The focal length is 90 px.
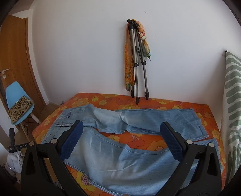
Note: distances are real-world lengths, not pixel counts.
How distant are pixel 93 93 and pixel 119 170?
687 millimetres

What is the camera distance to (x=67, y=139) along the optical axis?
7.1 cm

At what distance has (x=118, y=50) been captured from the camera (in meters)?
0.552

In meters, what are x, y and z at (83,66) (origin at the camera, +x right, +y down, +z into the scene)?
(-0.324, -0.247, 0.732)

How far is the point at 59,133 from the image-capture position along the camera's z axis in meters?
0.395

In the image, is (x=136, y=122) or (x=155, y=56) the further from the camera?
(x=155, y=56)

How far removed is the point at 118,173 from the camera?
23.6 cm

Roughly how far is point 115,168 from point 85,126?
0.276m

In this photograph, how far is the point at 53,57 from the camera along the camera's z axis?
83.6 centimetres

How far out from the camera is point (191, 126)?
34.1 cm

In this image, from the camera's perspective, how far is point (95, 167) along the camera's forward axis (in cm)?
25.1

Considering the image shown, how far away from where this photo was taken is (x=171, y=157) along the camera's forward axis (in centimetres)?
25.2

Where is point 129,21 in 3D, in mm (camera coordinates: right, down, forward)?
(47, -399, 389)

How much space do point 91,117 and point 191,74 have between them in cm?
64.1

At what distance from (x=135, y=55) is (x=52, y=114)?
29.99 inches

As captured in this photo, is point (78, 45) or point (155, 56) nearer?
point (155, 56)
